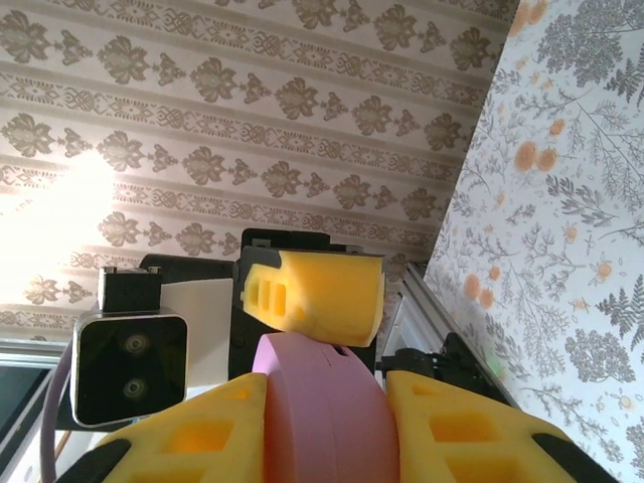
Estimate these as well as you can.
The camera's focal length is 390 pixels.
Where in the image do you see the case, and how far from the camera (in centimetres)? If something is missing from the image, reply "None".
(322, 413), 7.3 centimetres
